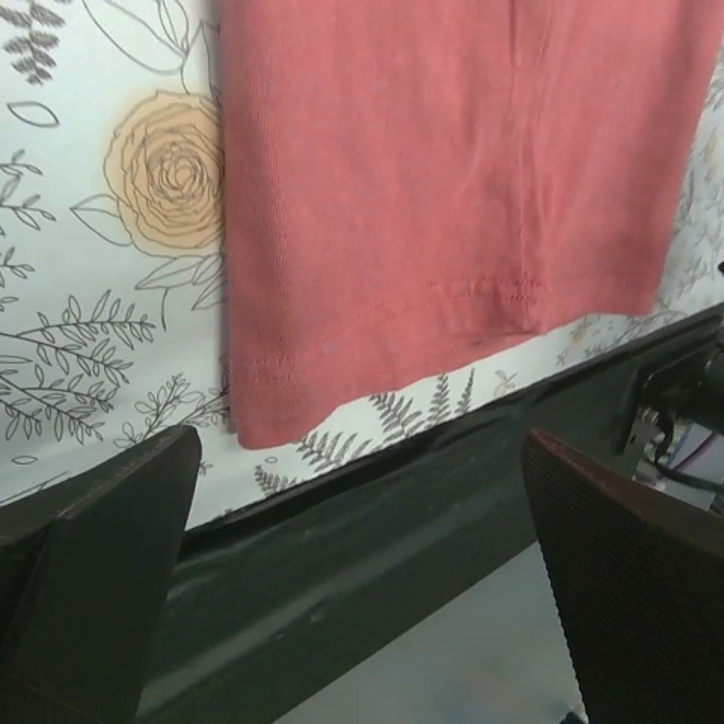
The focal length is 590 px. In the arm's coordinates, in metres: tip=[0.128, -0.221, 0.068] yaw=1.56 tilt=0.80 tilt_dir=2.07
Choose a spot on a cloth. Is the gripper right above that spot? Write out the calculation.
Cloth: at (457, 169)
Spot straight below the gripper: (265, 377)
Offset right in the image ≈ 0.086 m
Offset up in the image ≈ 0.048 m
Image right, in the arm's axes = (cos(yaw), sin(yaw)) = (cos(1.56), sin(1.56)) = (0.011, 1.000)
Image up, in the arm's axes = (-sin(yaw), cos(yaw)) = (-1.000, 0.011)
Move = offset right × image right + offset up × image up = 0.086 × (0.011, 1.000) + 0.048 × (-1.000, 0.011) = (-0.047, 0.087) m
Target = tip + move = (0.128, -0.221) + (-0.047, 0.087) = (0.081, -0.134) m
Distance to move = √((-0.047)² + 0.087²) = 0.099 m
Lined up (within 0.02 m)? 0.099 ≥ 0.02, so no
